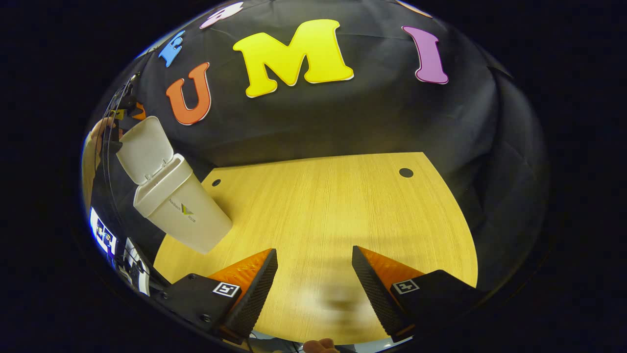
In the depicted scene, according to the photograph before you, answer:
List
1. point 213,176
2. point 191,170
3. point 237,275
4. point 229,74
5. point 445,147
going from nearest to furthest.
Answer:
point 237,275 < point 191,170 < point 229,74 < point 445,147 < point 213,176

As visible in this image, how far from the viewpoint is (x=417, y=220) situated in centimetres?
34.2

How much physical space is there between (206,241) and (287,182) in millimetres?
365

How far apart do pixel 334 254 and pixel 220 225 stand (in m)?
0.335

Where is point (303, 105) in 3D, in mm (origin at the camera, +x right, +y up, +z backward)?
(-33, 276, -448)

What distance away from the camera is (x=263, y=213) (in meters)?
0.463

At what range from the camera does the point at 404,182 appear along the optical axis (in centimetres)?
45.8

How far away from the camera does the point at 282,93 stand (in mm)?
420

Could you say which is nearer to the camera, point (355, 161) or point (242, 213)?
point (242, 213)

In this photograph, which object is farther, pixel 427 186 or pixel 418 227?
pixel 427 186

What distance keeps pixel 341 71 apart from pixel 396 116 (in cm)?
24.3

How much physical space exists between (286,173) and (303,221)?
0.259 meters

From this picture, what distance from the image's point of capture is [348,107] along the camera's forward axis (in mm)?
441

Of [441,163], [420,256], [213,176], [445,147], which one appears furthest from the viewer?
[213,176]

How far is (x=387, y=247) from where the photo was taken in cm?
30.9

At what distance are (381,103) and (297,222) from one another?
1.584 feet

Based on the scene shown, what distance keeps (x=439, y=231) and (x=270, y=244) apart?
448 millimetres

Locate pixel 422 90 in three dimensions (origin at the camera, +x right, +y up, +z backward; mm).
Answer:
(355, 339, -337)

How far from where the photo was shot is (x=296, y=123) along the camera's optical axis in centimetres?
50.5

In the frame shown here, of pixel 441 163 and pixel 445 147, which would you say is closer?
pixel 445 147

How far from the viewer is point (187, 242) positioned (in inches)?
11.87

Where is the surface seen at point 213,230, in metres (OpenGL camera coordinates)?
(-0.294, -0.161, -0.374)

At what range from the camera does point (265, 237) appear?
1.290 ft
